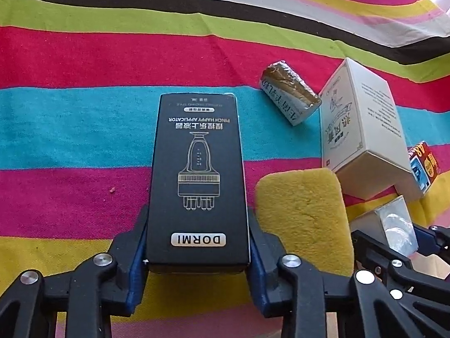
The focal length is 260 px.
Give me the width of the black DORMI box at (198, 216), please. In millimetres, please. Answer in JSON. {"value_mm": 37}
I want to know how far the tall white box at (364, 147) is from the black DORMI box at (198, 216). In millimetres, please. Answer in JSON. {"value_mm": 108}
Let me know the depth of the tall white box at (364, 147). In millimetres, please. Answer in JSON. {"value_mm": 127}
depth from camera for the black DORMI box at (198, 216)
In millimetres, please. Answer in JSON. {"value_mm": 92}
